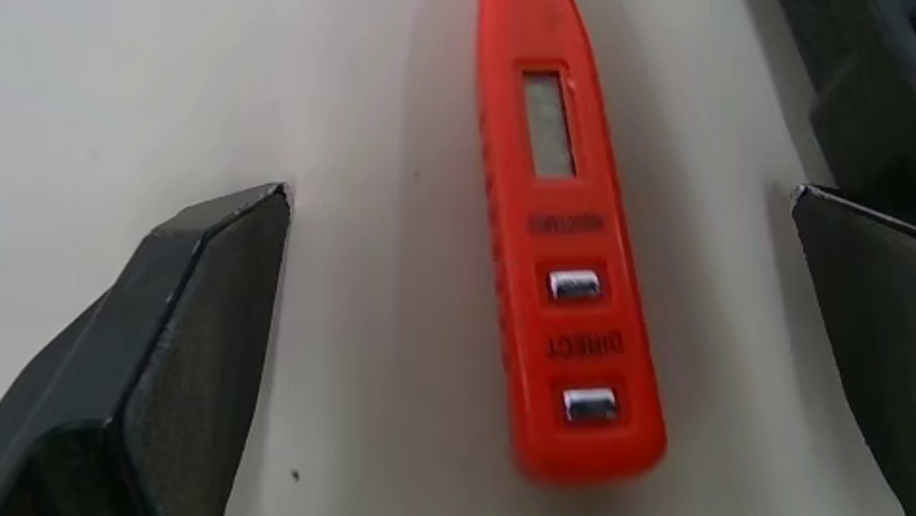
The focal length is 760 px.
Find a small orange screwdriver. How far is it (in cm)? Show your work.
Location: (544, 171)
Endpoints: (483, 144), (603, 121)
Apparent size = sqrt((603 - 483)^2 + (144 - 121)^2) = 122 px
Physical size: about 1.6 cm
Distance = focal length * physical size / apparent size = 760 * 1.6 / 122 = 10.0 cm
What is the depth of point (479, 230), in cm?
10.4
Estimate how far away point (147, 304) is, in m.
0.068
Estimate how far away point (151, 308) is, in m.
0.068
